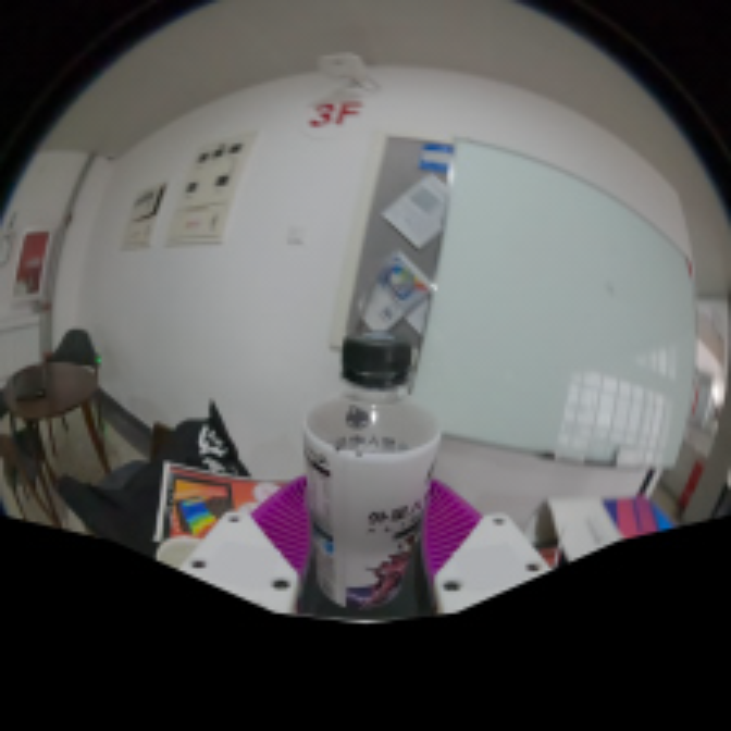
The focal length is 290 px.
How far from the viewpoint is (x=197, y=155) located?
122.2cm

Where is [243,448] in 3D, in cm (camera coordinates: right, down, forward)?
(-64.5, 44.1, 135.6)

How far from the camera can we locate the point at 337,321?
115.6cm

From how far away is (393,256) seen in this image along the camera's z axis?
42.51 inches

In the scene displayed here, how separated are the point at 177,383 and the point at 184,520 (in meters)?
1.382

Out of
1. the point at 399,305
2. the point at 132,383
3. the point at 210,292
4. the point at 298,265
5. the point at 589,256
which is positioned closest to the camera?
the point at 589,256

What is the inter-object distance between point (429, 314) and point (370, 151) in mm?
925

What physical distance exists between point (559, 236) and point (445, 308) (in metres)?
0.435

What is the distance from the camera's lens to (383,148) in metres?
1.021

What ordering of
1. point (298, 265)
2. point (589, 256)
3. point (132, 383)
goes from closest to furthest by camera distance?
point (589, 256) → point (298, 265) → point (132, 383)

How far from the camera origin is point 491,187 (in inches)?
25.89

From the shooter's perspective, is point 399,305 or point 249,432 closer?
point 399,305

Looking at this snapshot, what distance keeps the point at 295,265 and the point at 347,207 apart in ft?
1.141

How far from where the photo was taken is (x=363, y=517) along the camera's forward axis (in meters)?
0.098

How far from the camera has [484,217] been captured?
0.665 metres

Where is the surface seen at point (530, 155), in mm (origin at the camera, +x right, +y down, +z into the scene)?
(790, -1008, 894)

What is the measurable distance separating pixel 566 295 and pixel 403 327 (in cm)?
63.4

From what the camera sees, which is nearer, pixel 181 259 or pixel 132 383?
pixel 181 259

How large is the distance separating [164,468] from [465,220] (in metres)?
0.899

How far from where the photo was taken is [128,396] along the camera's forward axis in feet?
5.138

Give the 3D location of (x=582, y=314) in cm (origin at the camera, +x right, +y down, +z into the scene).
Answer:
(60.2, -13.8, 61.3)

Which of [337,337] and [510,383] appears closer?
[510,383]

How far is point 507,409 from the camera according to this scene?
65.9 cm
